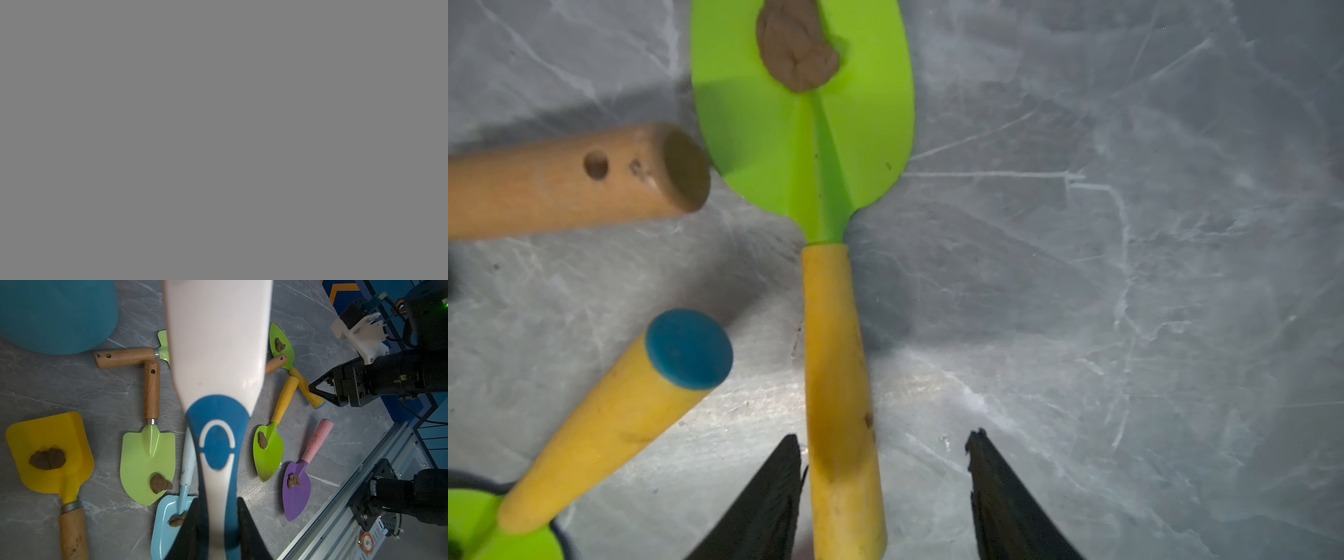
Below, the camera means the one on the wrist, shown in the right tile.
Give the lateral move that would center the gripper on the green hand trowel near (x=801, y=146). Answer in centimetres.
left 3.1 centimetres

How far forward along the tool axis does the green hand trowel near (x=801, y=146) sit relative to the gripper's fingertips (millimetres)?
about 54 millimetres

